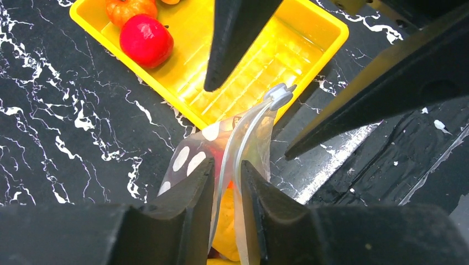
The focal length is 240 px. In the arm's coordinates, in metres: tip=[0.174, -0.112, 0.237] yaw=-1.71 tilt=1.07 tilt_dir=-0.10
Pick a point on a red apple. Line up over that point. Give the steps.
Red apple: pixel (147, 41)
Going straight down, the gripper lands at: (226, 163)
Offset right in the image ≈ -0.130 m
Offset up in the image ≈ 0.190 m
Image right, in the arm's axes = (cos(yaw), sin(yaw)) = (cos(-1.71), sin(-1.71)) = (-0.139, -0.990)
Image up, in the arm's axes = (-sin(yaw), cos(yaw)) = (0.990, -0.139)
Move = offset right × image right + offset up × image up = -0.130 × (-0.139, -0.990) + 0.190 × (0.990, -0.139) = (0.206, 0.102) m
Goal = tip + move = (0.174, -0.112) + (0.206, 0.102) = (0.380, -0.010) m
Length of the move = √(0.206² + 0.102²) = 0.230 m
Already lined up (within 0.02 m)? 0.230 ≥ 0.02, so no
